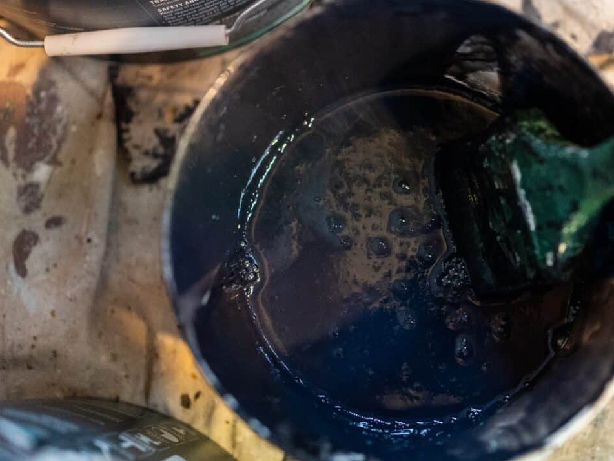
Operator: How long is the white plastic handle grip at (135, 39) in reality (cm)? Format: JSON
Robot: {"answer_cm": 7.9}
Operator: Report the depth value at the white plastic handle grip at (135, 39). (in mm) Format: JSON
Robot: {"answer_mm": 400}
